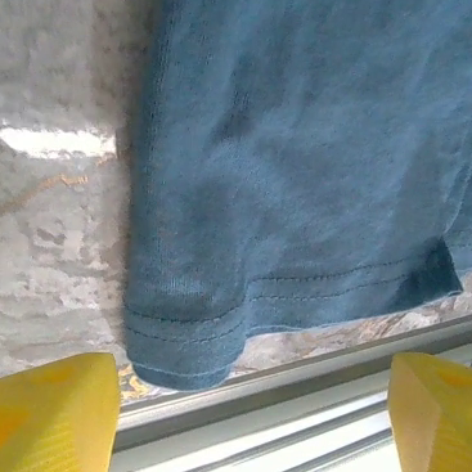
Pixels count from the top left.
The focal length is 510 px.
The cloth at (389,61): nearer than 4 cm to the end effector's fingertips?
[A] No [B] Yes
A
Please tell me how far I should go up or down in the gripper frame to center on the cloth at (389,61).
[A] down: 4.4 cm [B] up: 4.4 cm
B
